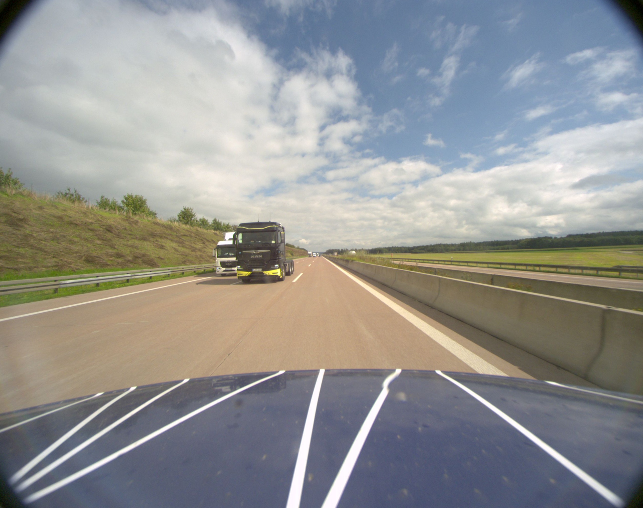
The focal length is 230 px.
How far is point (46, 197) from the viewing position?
22.2 m

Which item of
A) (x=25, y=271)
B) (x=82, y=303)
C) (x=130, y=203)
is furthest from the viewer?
(x=130, y=203)

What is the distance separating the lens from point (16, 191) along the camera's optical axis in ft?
66.0

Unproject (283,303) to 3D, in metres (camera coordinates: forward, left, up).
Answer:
(7.93, 1.38, -1.64)

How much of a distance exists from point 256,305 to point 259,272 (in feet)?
16.3

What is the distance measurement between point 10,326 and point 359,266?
1685 cm

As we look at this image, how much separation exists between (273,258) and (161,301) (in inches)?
210

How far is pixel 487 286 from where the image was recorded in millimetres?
7329

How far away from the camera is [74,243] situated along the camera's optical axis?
730 inches

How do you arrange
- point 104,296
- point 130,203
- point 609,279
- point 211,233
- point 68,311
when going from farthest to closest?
point 211,233, point 130,203, point 609,279, point 104,296, point 68,311

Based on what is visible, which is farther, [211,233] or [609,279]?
[211,233]

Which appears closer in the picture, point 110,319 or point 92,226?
point 110,319

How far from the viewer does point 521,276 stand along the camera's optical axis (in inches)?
666

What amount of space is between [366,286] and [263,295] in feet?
16.1

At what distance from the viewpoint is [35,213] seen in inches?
752

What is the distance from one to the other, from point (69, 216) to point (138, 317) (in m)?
25.2

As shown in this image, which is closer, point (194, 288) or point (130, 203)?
point (194, 288)

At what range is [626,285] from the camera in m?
11.8

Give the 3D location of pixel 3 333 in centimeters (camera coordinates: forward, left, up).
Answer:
(571, 806, -193)

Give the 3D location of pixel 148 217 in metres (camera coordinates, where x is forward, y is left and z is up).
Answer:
(35.67, 27.48, 6.15)

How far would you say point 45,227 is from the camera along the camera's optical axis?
60.0 feet

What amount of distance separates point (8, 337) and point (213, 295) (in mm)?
5312

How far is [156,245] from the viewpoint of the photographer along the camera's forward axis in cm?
2820
